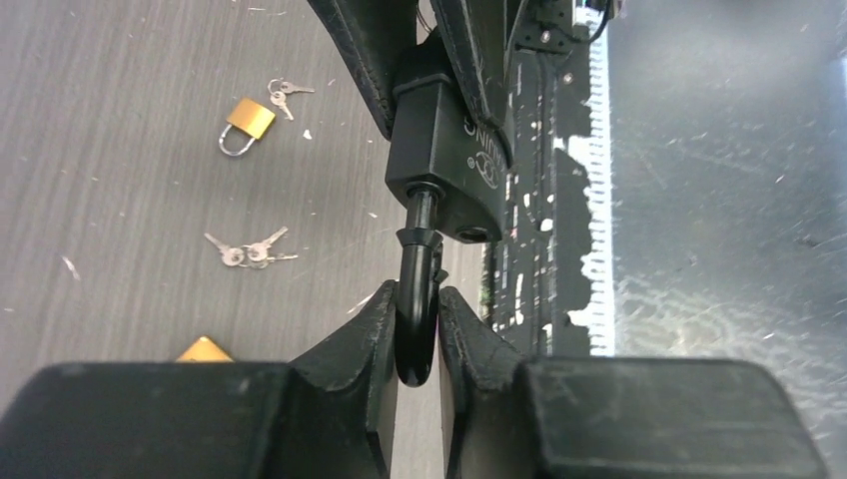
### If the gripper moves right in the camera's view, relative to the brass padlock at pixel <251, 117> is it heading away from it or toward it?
away from it

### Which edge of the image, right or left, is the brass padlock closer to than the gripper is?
left

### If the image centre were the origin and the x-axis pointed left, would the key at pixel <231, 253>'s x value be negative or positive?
positive

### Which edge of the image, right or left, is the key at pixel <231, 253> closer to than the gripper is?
left

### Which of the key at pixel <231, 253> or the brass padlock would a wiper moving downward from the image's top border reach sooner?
the brass padlock

